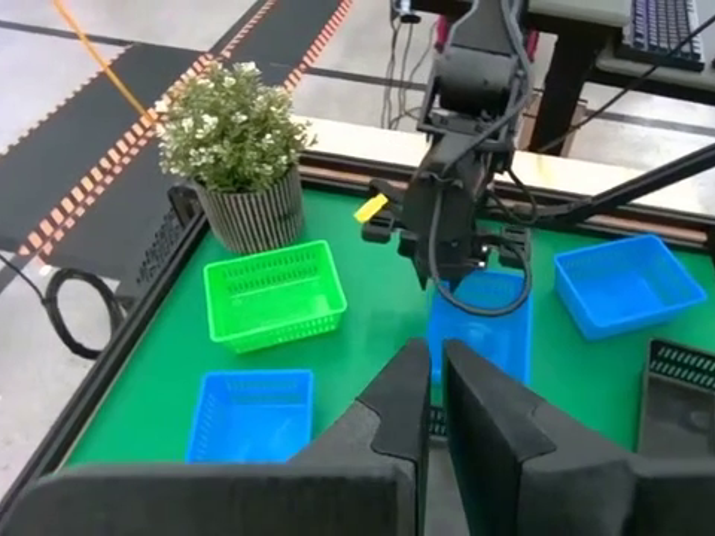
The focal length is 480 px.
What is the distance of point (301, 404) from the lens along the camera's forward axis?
0.527 m

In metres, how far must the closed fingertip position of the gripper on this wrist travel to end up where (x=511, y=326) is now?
0.494

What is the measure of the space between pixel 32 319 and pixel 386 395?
1.923 m

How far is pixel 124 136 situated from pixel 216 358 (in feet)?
6.438

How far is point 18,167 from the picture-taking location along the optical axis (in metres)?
2.092

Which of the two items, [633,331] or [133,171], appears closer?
[633,331]

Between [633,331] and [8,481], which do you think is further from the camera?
[8,481]

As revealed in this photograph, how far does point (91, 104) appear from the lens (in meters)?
2.349

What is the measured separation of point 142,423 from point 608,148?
207.5 centimetres

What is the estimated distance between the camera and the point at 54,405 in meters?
1.473

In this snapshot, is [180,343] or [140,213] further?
[140,213]

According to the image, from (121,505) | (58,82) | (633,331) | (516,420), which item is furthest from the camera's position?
(58,82)

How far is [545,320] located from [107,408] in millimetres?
519

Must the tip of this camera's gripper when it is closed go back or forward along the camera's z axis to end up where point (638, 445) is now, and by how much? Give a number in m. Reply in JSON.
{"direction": "forward", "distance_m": 0.360}

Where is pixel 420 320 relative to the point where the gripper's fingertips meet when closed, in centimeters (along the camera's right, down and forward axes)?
(6.1, 4.6, 48.9)

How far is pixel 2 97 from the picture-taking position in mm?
2383

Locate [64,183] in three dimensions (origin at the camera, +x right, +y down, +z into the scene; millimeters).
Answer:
(-1167, -337, 2024)

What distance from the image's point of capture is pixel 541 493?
5.4cm

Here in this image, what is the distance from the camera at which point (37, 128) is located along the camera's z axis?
2245 millimetres

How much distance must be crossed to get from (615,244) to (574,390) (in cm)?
20.1

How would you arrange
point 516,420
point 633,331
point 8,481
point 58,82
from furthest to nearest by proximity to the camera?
point 58,82, point 8,481, point 633,331, point 516,420

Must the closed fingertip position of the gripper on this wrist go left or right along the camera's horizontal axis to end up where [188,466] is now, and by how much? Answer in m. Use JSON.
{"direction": "left", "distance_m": 0.032}

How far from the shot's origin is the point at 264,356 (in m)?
0.578

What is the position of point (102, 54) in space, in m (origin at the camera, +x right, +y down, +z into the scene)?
(-1.297, -1.092, 2.565)

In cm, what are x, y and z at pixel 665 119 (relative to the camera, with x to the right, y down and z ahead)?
(141.8, -68.4, 210.1)

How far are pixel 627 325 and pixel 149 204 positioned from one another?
1.809m

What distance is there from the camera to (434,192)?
1.259ft
